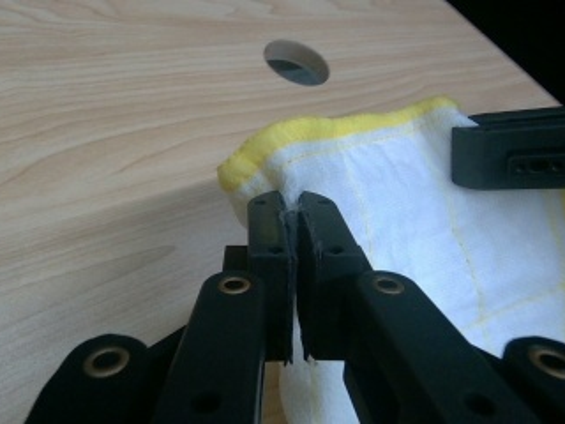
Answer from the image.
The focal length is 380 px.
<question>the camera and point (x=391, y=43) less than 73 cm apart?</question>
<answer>Yep.</answer>
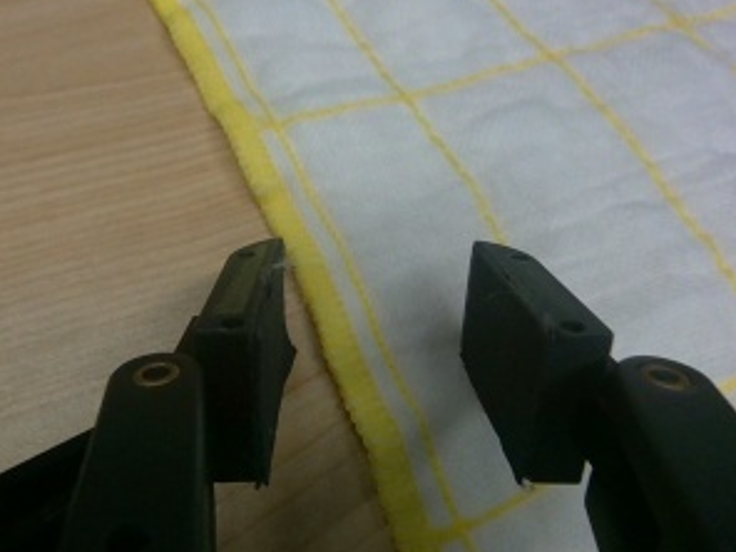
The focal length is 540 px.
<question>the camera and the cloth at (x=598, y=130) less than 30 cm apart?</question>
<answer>Yep.</answer>
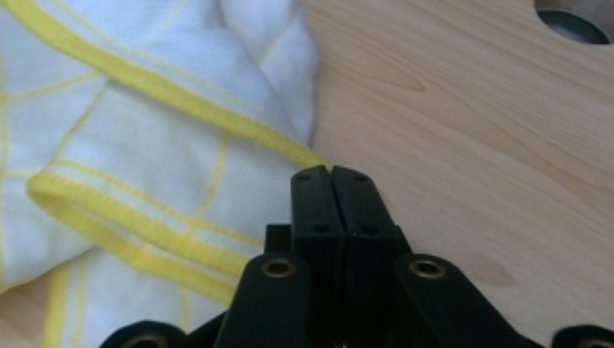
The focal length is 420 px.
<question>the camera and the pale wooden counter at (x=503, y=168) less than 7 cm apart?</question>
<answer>Nope.</answer>
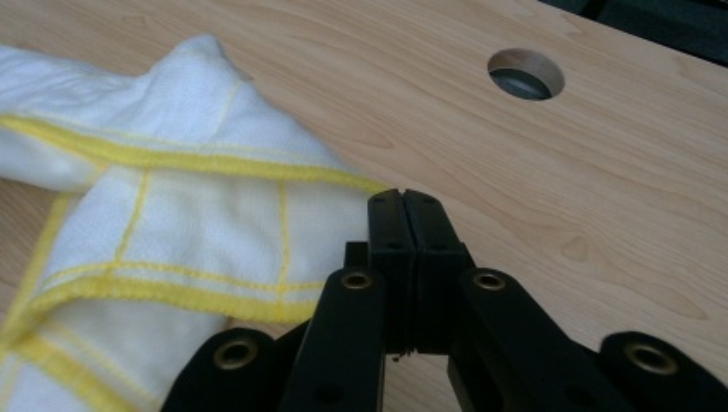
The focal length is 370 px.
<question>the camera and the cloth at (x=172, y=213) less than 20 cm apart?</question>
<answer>Yep.</answer>
